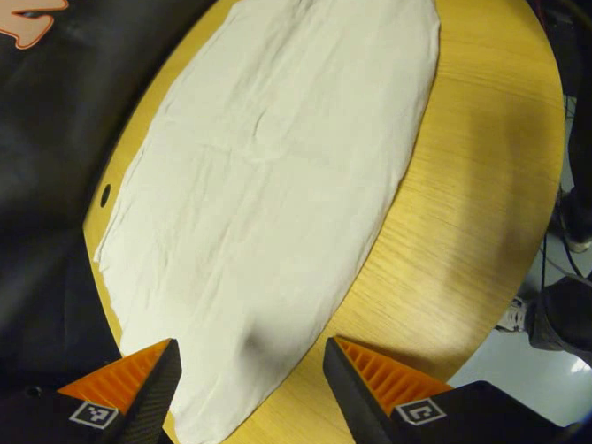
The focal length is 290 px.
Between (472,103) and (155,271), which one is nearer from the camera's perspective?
(472,103)

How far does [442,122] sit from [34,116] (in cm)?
66.2

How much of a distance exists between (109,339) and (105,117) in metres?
0.626

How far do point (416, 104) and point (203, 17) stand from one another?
26.92 inches

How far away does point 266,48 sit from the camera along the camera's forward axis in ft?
0.700

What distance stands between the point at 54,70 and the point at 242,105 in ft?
1.669

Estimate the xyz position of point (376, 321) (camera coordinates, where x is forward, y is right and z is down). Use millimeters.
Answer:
(125, 40, 53)

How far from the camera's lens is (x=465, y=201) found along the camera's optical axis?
0.379 feet

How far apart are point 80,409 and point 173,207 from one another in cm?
23.9

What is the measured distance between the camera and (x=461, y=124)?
0.398ft

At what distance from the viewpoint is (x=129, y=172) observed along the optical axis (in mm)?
395

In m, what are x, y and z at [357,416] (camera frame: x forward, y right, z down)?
(0.085, 0.028, 0.085)

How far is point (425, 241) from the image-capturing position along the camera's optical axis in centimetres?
12.3

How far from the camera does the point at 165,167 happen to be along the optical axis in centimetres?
30.9

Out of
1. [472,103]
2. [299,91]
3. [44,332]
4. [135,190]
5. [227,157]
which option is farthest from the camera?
[44,332]

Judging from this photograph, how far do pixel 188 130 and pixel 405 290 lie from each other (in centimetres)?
29.0

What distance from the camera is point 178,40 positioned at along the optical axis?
0.539 metres

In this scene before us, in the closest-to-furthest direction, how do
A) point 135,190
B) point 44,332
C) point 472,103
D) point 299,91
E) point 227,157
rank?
point 472,103
point 299,91
point 227,157
point 135,190
point 44,332

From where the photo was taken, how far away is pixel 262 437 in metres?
0.134

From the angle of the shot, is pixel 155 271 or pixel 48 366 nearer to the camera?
pixel 155 271

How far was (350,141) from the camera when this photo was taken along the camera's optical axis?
15.5 centimetres

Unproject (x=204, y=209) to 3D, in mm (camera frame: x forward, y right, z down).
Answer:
(227, -76, -12)

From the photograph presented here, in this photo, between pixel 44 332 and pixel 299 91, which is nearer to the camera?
pixel 299 91
